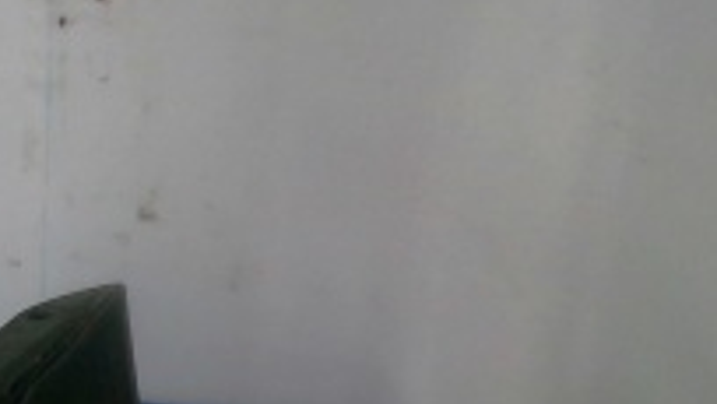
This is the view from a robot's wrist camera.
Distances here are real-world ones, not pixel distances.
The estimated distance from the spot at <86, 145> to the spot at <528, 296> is 17.6 centimeters.
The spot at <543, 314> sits 28.3 centimeters from the camera.
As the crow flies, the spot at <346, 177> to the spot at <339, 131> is 1.7 centimeters.
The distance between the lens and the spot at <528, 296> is 28.2 centimeters.
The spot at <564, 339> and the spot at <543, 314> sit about 1.3 centimeters from each other.
